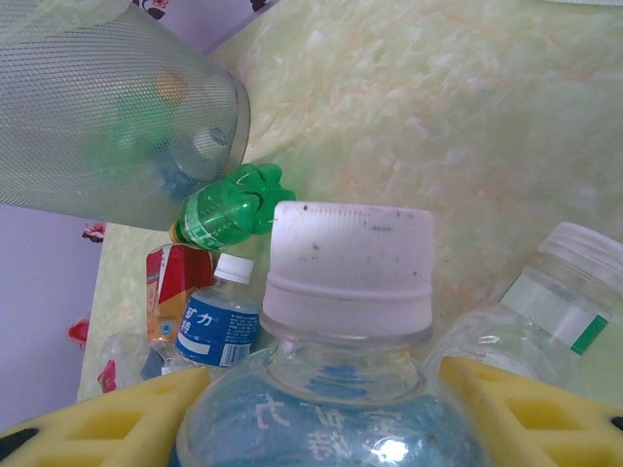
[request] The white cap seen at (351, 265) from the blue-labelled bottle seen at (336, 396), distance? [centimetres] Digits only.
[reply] 2.5
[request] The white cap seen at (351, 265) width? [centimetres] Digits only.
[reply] 3.4
